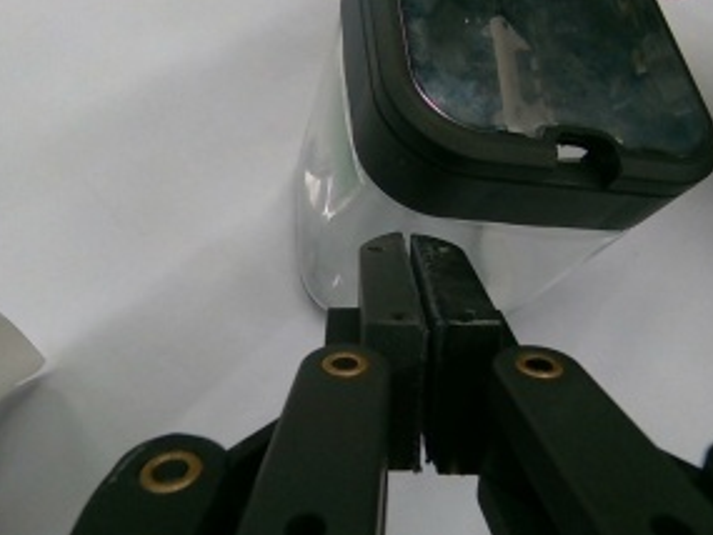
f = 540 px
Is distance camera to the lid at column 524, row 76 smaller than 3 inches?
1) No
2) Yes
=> 1) No
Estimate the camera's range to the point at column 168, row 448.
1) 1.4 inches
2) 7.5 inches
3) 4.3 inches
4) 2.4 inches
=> 4) 2.4 inches
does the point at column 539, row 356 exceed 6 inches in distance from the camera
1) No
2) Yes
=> 1) No
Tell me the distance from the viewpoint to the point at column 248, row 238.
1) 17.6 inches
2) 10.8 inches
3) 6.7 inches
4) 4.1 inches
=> 3) 6.7 inches
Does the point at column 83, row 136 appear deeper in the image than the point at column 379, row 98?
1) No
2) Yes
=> 2) Yes
